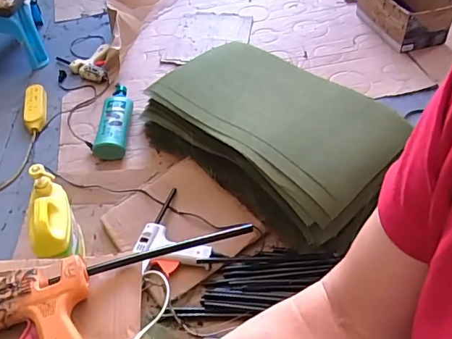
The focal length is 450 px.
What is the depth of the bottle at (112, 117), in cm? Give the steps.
Edge pixels: (125, 85), (104, 160)
Actual span ~ 22.1 cm
Apparent span = sqrt((125 - 104)**2 + (160 - 85)**2) = 78 px
Distance from the camera = focal length * actual span / apparent span = 450 * 22.1 / 78 = 127.5 cm
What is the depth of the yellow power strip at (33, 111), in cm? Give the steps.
Edge pixels: (35, 84), (35, 131)
Actual span ~ 14.4 cm
Apparent span = 131 - 84 = 47 px
Distance from the camera = focal length * actual span / apparent span = 450 * 14.4 / 47 = 137.9 cm
